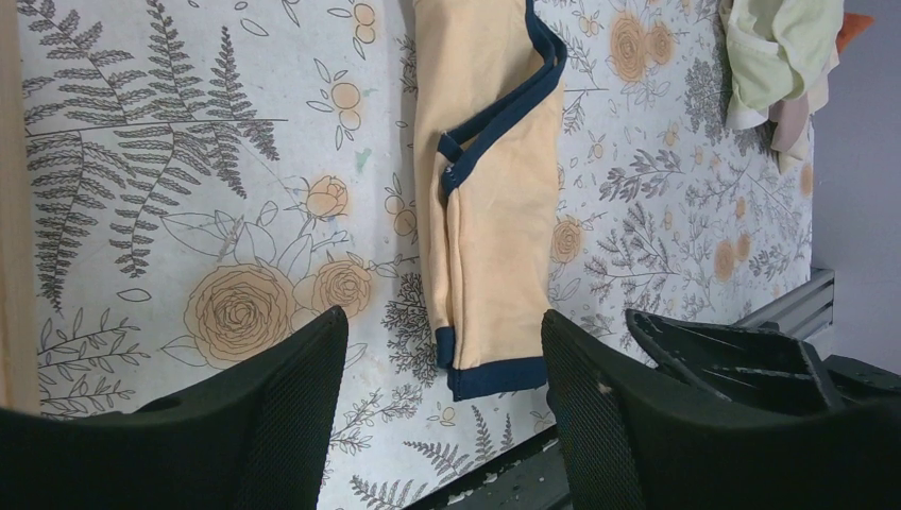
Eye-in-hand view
Q: How much farther forward along the gripper's pointing direction is the cloth at <489, 66> than the fingertips?
(A) 23.0 cm
(B) 11.7 cm
A: B
Q: Relative to the gripper, how far over to the left or right is the cloth at <489, 66>?
A: Right: 1.8 cm.
